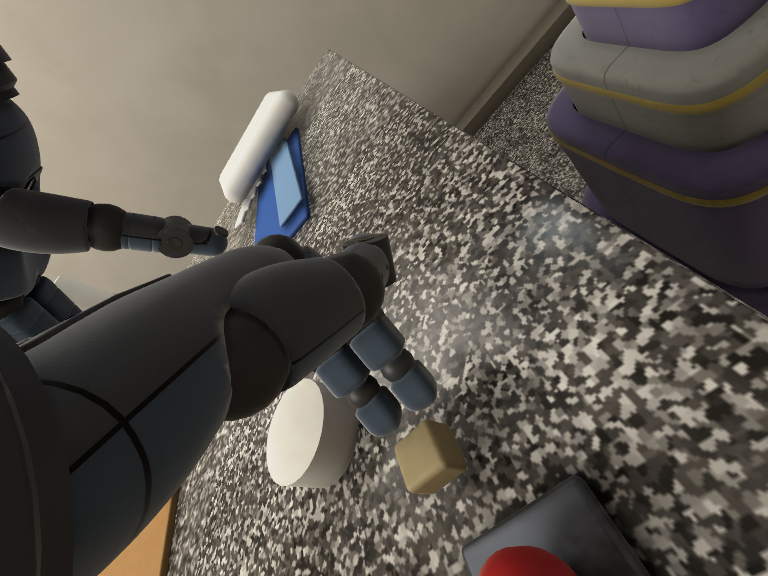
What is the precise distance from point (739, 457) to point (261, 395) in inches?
5.47

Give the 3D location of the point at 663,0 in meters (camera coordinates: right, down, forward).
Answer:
(0.252, -0.259, 0.319)

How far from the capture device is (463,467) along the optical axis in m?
0.148

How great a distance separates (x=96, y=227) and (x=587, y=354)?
226 millimetres

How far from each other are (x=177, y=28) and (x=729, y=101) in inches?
53.31

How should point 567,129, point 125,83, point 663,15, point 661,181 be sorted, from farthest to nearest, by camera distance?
point 125,83, point 567,129, point 661,181, point 663,15

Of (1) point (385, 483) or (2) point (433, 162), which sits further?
(2) point (433, 162)

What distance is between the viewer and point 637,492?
4.72 inches

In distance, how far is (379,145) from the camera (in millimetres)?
373

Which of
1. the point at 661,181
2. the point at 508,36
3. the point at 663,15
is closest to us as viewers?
the point at 663,15

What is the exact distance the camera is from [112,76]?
1100mm

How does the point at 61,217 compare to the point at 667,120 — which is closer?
the point at 61,217

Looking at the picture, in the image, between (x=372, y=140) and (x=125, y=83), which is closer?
(x=372, y=140)

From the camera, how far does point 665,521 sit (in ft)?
0.368

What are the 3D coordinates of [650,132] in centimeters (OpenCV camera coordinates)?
(32.6, -19.0, 43.3)

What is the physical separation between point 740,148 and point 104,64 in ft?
4.955

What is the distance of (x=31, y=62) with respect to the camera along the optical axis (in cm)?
103.0

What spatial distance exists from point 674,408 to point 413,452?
9.7cm

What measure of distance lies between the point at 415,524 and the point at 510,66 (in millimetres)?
1641

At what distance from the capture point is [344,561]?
196mm

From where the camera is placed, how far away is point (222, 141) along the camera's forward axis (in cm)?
129.6

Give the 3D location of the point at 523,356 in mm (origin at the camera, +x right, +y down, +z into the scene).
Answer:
(66, 32, 168)

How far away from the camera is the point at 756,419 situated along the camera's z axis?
0.107m
